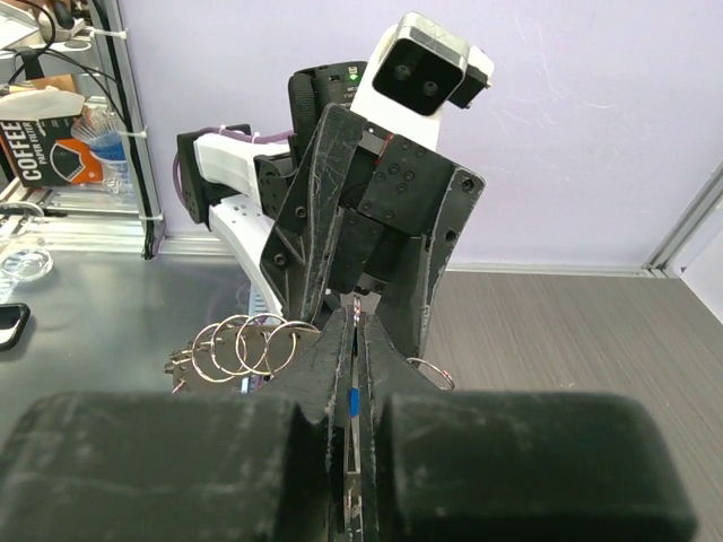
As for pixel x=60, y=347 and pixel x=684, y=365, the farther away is pixel x=684, y=365.
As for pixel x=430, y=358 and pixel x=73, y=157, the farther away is pixel x=73, y=157.
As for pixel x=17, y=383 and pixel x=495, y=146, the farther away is pixel x=495, y=146.
